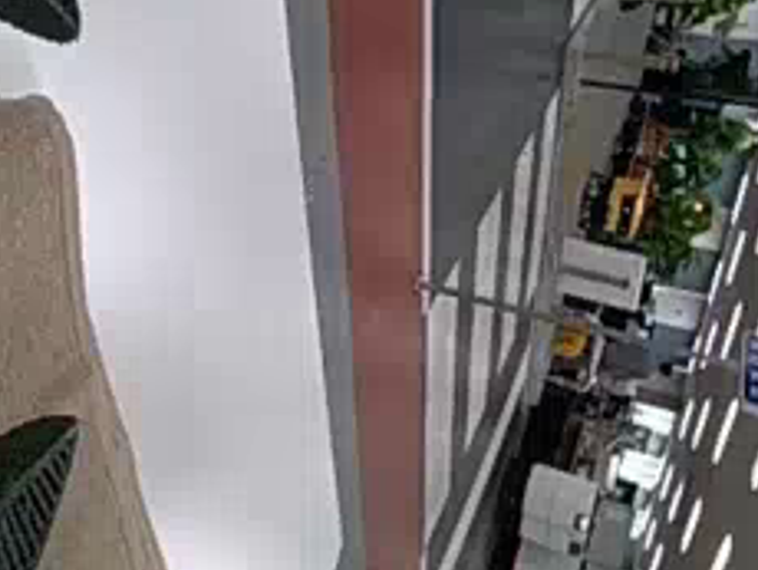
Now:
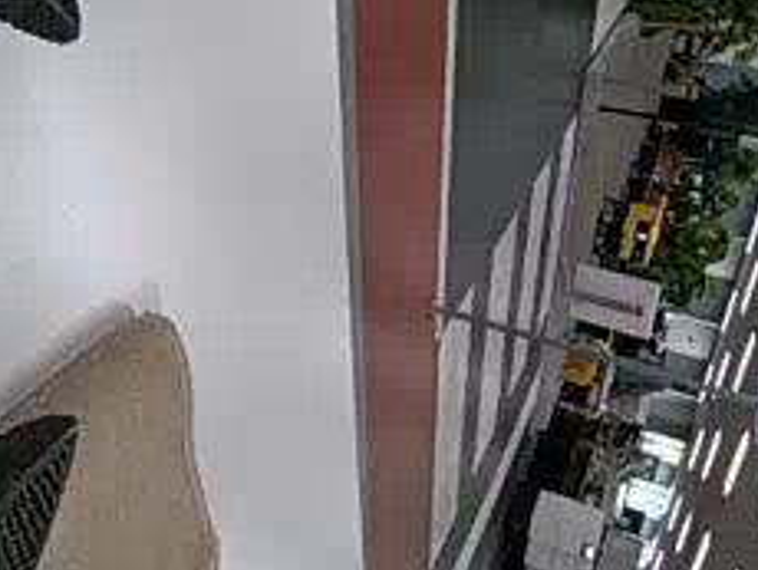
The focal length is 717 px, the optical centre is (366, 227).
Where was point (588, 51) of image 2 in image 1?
[567, 26]
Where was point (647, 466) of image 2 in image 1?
[638, 437]
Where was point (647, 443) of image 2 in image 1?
[638, 414]
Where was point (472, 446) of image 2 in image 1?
[464, 423]
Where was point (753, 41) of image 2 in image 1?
[732, 11]
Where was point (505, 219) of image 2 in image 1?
[489, 195]
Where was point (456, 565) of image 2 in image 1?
[451, 540]
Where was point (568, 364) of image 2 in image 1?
[557, 338]
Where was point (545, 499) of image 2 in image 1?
[538, 473]
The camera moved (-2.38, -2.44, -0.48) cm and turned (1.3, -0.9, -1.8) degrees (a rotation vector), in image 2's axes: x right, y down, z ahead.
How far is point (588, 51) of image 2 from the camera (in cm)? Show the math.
Same point in image 1: (567, 26)
Lens distortion: small
Without the rotation = (567, 26) rotated by (-1.3, 0.9, 1.8) degrees = (584, 49)
Shift in x = 584 − 588 = -4 px, too small to triangulate
Depth by eye ≈ 595.6 cm
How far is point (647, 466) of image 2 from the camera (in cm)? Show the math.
Same point in image 1: (638, 437)
Lens distortion: small
Without the rotation = (638, 437) rotated by (-1.3, 0.9, 1.8) degrees = (646, 465)
Shift in x = 646 − 647 = -1 px, too small to triangulate
Depth by eye ≈ 1060.6 cm
